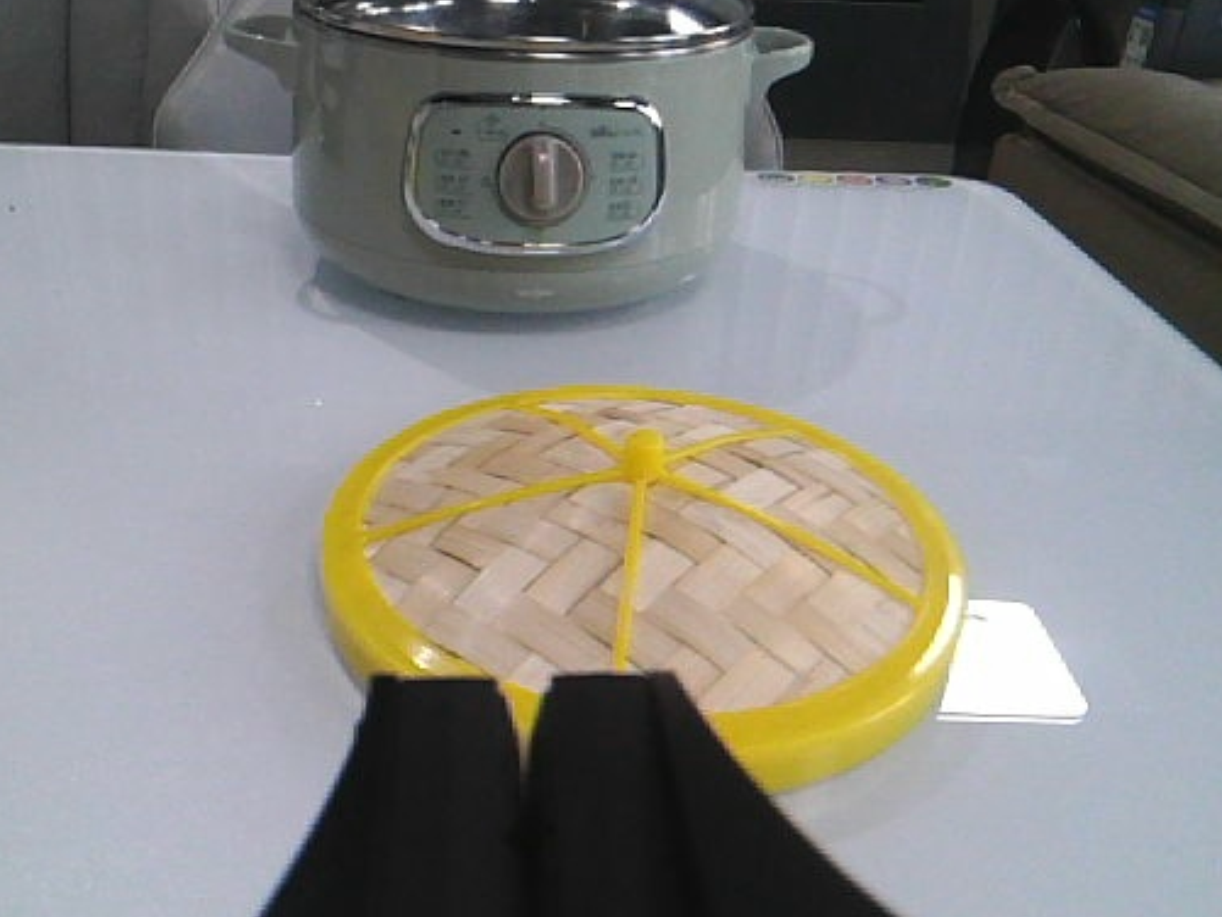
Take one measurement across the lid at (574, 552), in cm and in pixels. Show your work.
True size: about 21.5 cm
Opposite edges: (335, 494), (959, 646)
Size in pixels = sqrt((959 - 335)^2 + (646 - 494)^2) = 642 px
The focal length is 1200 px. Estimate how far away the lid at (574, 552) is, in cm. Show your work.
Depth = focal length * true size / size in pixels = 1200 * 21.5 / 642 = 40.2 cm
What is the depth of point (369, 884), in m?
0.083
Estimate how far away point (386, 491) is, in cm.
43.0
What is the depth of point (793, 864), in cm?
8.4
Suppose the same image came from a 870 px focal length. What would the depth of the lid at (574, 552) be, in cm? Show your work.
Depth = focal length * true size / size in pixels = 870 * 21.5 / 642 = 29.1 cm
